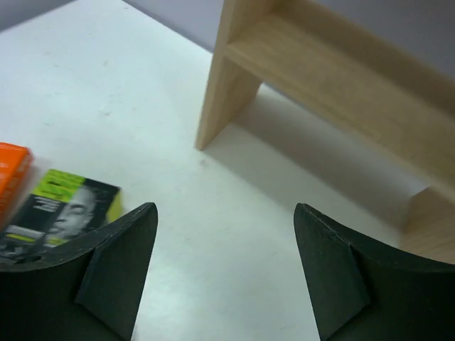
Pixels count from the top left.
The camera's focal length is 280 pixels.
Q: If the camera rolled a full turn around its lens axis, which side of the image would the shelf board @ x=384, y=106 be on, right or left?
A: right
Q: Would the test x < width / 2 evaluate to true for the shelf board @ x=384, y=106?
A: no
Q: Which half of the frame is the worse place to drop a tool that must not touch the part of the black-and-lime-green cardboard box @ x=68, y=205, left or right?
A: left
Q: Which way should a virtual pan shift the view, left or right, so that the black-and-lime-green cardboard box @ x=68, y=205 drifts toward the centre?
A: left
